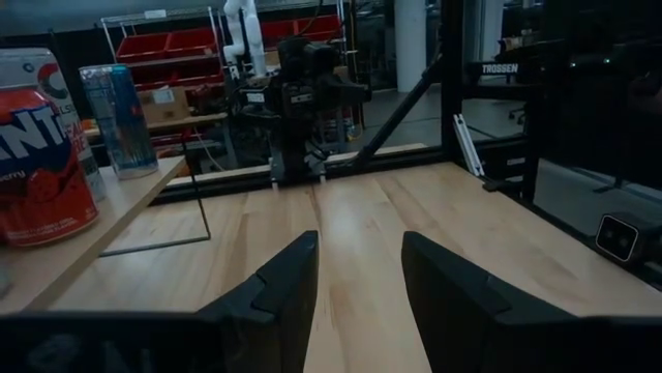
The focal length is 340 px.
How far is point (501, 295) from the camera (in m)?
0.064
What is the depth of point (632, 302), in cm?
33.6
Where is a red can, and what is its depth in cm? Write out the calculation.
Location: (49, 210)
Endpoints: (49, 102), (49, 240)
Apparent size = 240 - 102 = 138 px
Real size ≈ 10.8 cm
Distance from the camera = focal length × real size / apparent size = 340 × 10.8 / 138 = 26.6 cm
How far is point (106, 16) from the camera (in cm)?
341.7
